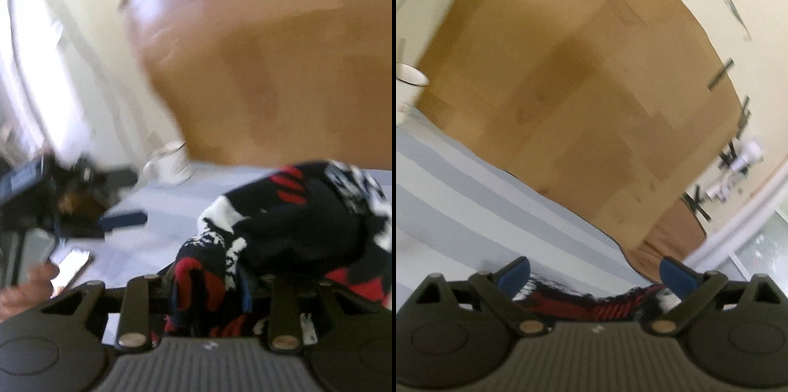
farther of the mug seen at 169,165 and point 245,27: mug seen at 169,165
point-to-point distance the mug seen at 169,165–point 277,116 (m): 0.31
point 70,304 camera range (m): 0.07
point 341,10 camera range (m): 0.29
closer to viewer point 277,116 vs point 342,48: point 342,48
